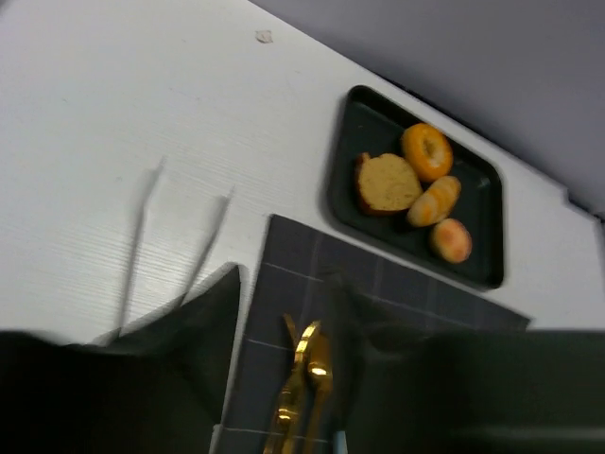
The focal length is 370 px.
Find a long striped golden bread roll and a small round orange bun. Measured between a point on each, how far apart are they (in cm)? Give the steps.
Long striped golden bread roll: at (433, 205), depth ≈ 51.6 cm
Small round orange bun: at (450, 238), depth ≈ 54.1 cm
Difference in the image plane ≈ 5.8 cm
Depth difference = 54.1 - 51.6 = 2.5 cm
Total distance = √(difference in the image plane² + depth difference²) = √(5.8² + 2.5²) = 6.3 cm
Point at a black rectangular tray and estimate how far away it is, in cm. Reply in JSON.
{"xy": [372, 125], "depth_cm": 58.7}
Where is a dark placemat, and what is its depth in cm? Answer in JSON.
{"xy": [299, 251], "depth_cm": 45.8}
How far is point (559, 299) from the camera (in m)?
0.677
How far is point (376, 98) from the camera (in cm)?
58.3
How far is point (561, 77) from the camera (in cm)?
58.9
